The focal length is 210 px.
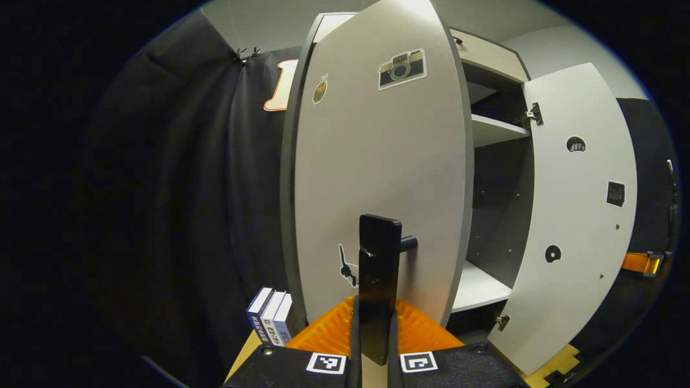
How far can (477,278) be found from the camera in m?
0.451

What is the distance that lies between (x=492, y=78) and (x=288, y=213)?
557 millimetres

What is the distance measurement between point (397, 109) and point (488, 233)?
0.554 m

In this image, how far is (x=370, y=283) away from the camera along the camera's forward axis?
0.360 ft

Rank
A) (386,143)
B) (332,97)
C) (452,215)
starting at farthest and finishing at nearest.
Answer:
(332,97)
(386,143)
(452,215)

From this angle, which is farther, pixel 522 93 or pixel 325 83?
pixel 522 93

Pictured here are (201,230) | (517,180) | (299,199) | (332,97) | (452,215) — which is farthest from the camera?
(201,230)

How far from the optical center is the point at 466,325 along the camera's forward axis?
1.367 ft

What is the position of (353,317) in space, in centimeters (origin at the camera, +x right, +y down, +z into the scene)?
(0.2, 8.2, 10.1)

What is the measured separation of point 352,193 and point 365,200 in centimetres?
2.0

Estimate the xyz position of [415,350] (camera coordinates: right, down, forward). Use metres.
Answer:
(0.029, 0.081, 0.063)

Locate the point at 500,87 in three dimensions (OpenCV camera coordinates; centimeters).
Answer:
(38.6, -33.3, 35.1)

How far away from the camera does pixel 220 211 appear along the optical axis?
26.84 inches

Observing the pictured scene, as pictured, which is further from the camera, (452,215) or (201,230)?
(201,230)

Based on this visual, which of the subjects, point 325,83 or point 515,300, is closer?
point 325,83

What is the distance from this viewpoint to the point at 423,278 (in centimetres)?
11.6

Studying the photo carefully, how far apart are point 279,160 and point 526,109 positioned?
0.787 meters

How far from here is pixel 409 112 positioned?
4.91 inches

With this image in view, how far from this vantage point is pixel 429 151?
11.4cm

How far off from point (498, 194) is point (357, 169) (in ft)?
1.619

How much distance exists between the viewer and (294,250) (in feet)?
0.980

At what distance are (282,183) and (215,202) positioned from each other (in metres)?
0.539

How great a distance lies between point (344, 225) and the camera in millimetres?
192
